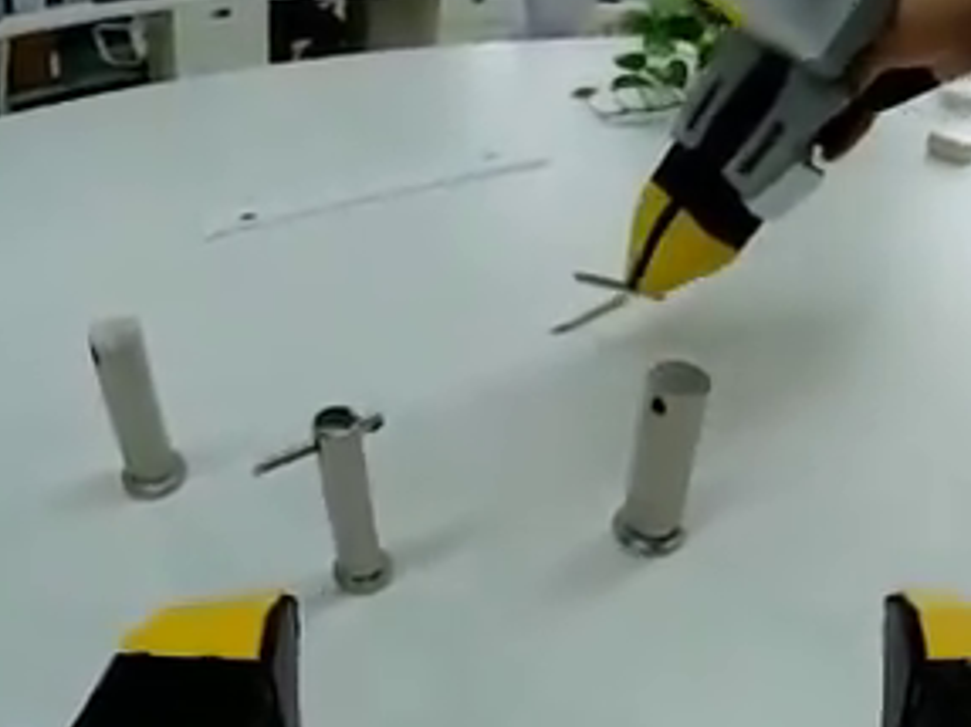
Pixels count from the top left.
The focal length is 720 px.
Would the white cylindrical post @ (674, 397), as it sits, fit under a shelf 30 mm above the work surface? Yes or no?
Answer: no
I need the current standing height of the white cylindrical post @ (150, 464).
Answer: The white cylindrical post @ (150, 464) rises 65 mm from the work surface.
